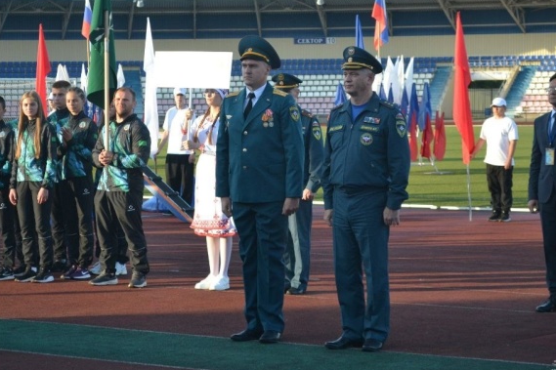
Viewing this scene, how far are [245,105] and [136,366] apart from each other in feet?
6.54

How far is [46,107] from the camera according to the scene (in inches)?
856

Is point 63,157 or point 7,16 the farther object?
point 7,16

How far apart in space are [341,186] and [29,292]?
385cm

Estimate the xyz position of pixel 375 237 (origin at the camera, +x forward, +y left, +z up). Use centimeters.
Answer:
(712, -64, -35)

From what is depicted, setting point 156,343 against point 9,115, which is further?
point 9,115

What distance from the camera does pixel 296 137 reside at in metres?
7.44

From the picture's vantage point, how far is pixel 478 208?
18.3 m

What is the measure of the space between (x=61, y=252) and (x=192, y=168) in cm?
612

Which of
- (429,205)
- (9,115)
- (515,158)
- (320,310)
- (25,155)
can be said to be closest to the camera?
(320,310)

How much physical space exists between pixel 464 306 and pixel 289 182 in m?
2.43

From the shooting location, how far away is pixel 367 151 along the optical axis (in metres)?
7.10

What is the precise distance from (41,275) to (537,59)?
165 feet

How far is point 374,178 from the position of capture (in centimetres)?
709

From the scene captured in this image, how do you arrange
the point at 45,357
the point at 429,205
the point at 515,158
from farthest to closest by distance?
1. the point at 515,158
2. the point at 429,205
3. the point at 45,357

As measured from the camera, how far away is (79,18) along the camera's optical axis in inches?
2242

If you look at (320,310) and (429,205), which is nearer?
(320,310)

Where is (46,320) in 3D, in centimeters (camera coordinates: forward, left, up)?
(831, 178, -104)

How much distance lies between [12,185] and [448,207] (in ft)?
32.1

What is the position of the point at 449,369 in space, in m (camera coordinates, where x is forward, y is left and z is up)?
(6.53, -1.03, -1.11)

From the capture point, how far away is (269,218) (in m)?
7.44

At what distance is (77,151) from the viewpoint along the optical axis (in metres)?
10.7

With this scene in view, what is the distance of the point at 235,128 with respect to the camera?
24.8ft
